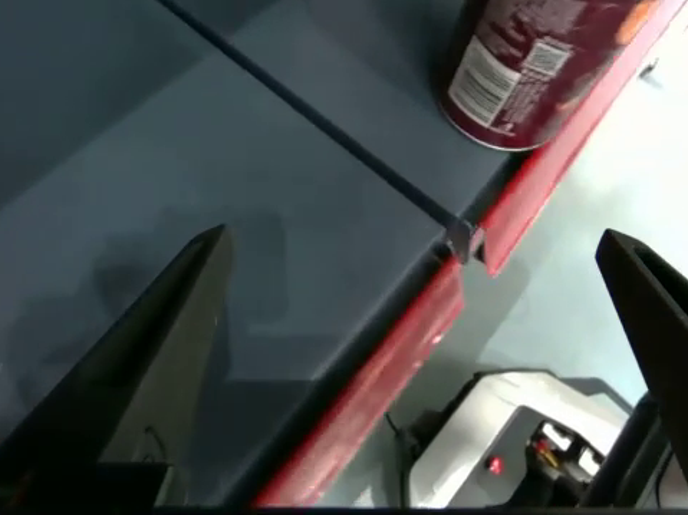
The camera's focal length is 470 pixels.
the spot at x=605, y=362 rearward offset from the spot at x=66, y=116: 96.5cm
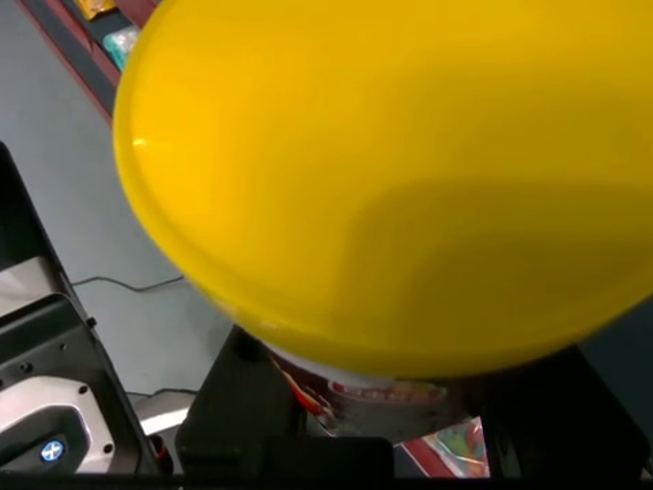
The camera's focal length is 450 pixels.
the spot at x=10, y=22 rearward offset from the spot at x=41, y=188: 44.6cm
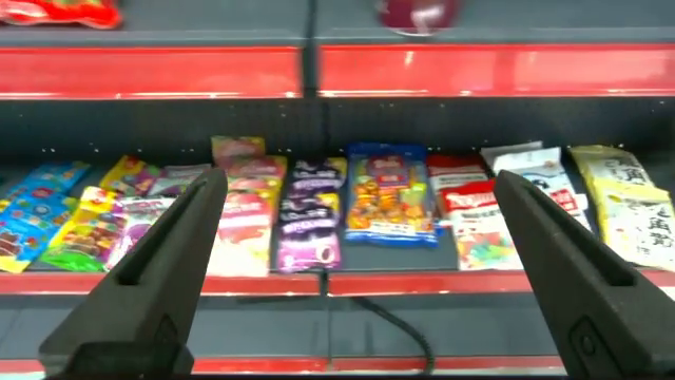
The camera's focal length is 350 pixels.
the spot at x=486, y=119 rearward offset from the spot at x=640, y=82: 43.4cm
